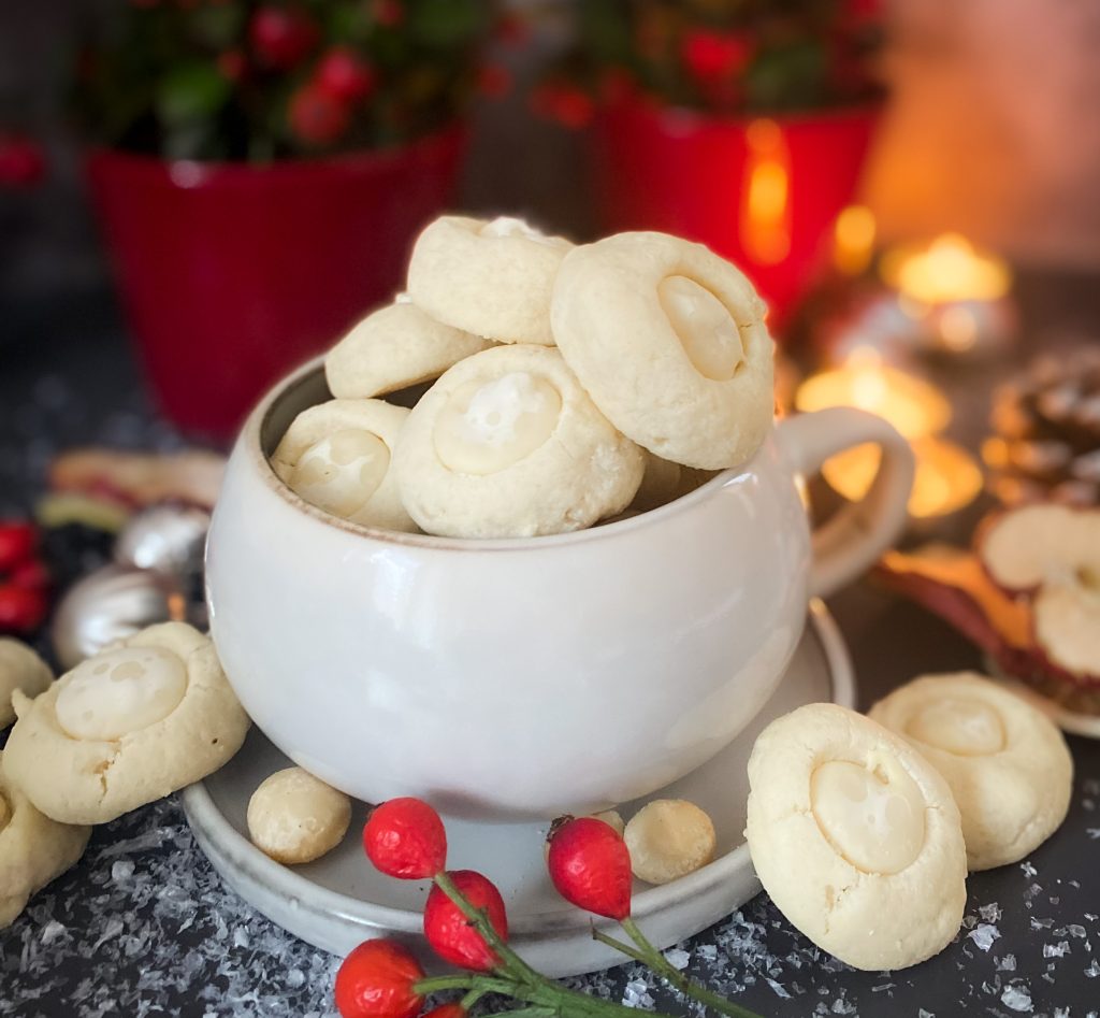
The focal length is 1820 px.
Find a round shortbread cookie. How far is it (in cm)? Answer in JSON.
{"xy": [855, 837], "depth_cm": 32.7}
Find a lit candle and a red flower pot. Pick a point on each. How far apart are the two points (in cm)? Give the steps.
Lit candle: at (929, 481), depth ≈ 52.7 cm
Red flower pot: at (259, 260), depth ≈ 52.2 cm
Offset in the image plane ≈ 20.4 cm
Depth offset = 52.7 - 52.2 = 0.5 cm
Distance = √(offset in the image plane² + depth offset²) = √(20.4² + 0.5²) = 20.4 cm
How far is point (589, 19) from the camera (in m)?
0.62
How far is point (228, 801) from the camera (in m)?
0.36
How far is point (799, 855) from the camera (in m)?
0.33
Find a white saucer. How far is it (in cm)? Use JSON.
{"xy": [506, 850], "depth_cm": 34.9}
